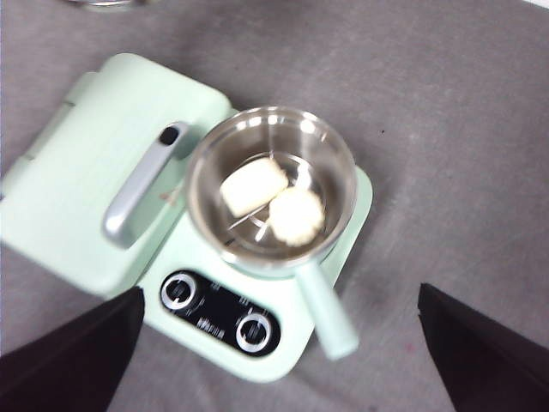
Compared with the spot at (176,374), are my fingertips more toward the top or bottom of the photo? Top
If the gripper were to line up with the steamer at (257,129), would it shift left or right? Left
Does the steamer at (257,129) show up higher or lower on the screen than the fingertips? Higher
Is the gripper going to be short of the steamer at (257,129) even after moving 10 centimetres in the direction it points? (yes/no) Yes
